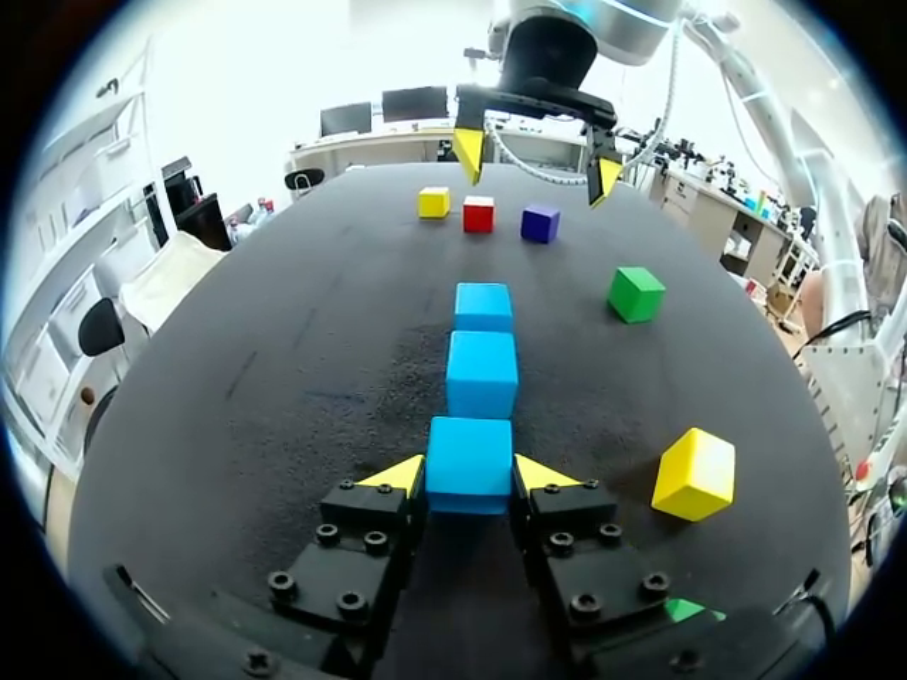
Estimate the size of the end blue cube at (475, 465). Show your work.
True size ≈ 2.9 cm
Opposite edges: (425, 463), (512, 468)
Size in pixels = √((512 − 425)² + (468 − 463)²) = 87 px
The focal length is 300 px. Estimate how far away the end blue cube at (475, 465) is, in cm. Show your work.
Distance = focal length × true size / size in pixels = 300 × 2.9 / 87 = 10.0 cm
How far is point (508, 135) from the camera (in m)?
2.104
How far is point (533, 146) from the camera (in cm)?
218.8
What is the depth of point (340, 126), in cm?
219.7
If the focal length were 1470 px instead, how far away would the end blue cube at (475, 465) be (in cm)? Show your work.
Distance = focal length × true size / size in pixels = 1470 × 2.9 / 87 = 49.0 cm
